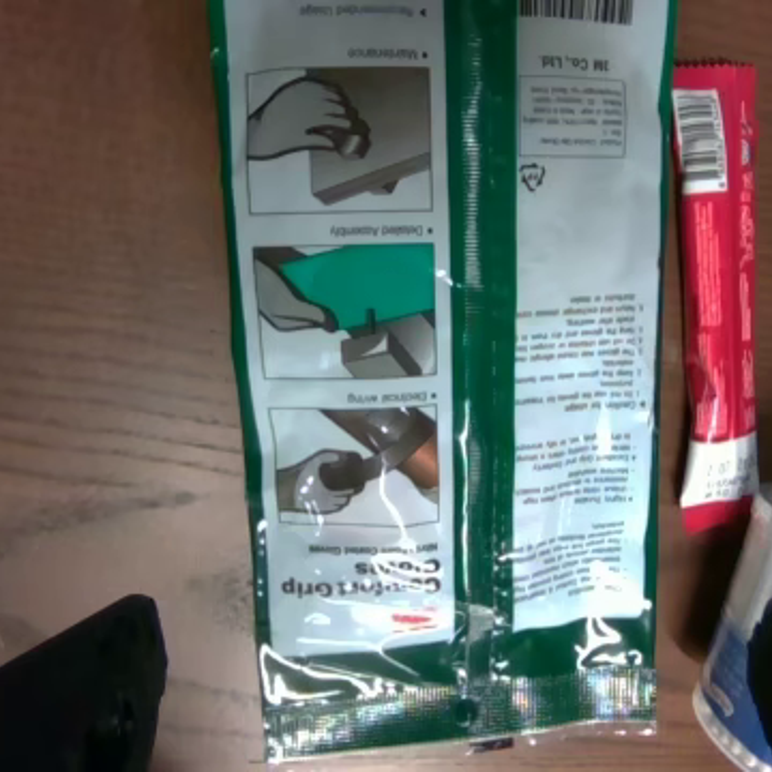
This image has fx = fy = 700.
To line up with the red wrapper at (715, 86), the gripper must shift right.
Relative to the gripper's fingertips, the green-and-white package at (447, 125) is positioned 0.2 centimetres to the left, 5.2 centimetres up and 13.5 centimetres forward.
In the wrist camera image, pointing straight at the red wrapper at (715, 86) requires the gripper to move up.
